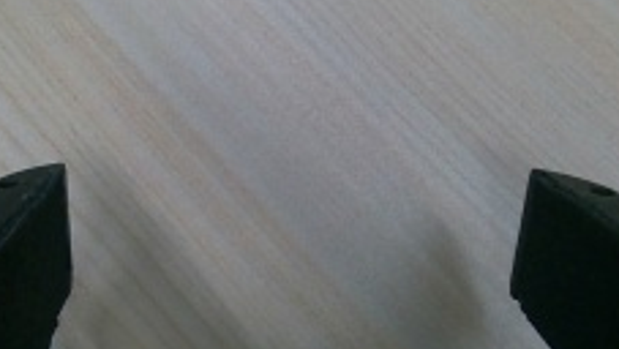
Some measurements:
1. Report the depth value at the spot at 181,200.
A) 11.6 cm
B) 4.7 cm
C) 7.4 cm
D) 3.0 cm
A)
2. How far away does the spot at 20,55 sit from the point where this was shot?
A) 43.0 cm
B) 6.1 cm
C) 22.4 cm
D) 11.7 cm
D)
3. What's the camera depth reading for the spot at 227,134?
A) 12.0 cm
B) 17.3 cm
A)
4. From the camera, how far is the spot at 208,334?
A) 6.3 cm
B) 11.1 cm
B)
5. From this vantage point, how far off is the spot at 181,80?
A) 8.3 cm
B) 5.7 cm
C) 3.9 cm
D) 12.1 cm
D)
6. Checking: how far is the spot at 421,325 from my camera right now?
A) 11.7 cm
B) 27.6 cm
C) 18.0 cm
A)
